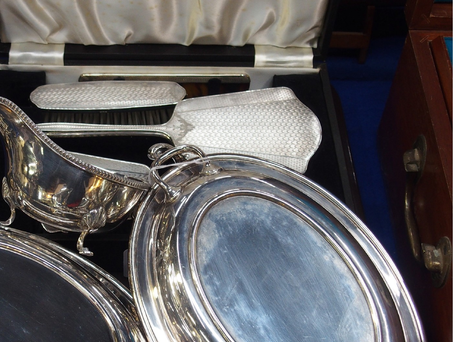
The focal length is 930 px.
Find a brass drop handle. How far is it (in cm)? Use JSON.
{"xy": [418, 249], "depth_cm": 66.3}
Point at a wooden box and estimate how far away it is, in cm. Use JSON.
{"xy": [425, 203], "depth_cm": 66.3}
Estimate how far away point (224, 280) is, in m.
0.60
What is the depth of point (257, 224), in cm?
62.9
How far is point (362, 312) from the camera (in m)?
0.60
